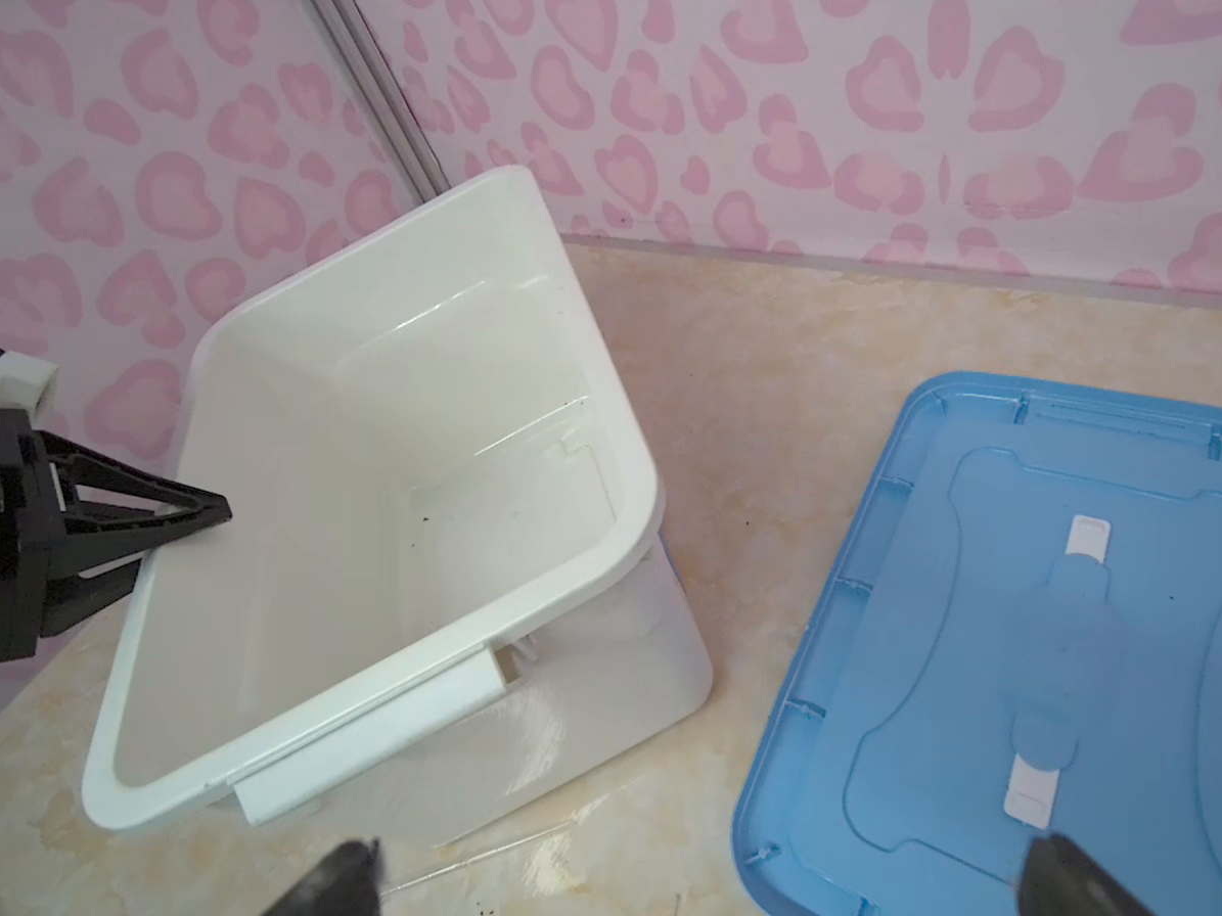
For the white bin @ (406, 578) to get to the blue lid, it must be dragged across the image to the right.
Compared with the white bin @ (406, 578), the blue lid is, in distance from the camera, closer.
